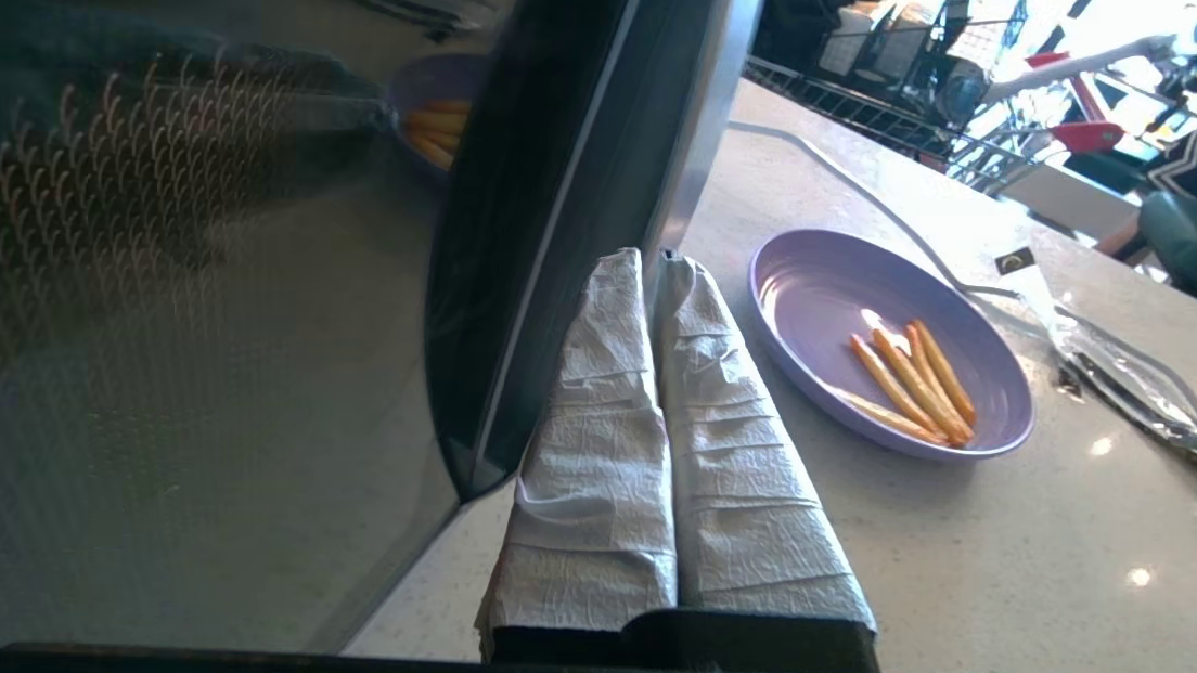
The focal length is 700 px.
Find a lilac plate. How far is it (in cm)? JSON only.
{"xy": [833, 292], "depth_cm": 49.6}
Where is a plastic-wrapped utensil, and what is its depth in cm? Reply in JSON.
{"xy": [1138, 387], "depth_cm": 52.3}
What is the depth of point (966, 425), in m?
0.42
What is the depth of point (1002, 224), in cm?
69.7
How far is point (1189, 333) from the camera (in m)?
0.64
